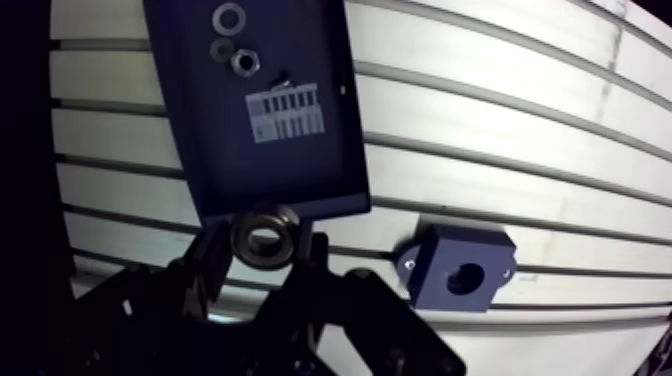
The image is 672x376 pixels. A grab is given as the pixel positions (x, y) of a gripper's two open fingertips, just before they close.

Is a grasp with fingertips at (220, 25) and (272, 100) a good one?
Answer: Yes

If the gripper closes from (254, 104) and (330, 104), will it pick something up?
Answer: No

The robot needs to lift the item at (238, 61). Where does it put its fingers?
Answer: [[220, 62], [276, 60]]

